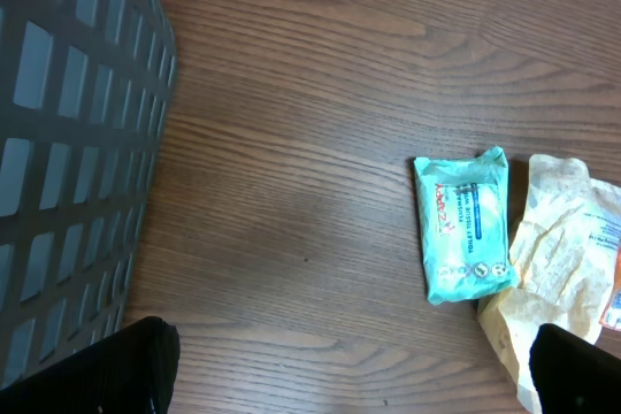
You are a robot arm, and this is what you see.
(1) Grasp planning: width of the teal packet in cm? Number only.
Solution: 6.9
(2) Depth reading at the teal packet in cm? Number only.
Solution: 30.5
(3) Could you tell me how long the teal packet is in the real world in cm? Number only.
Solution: 11.9
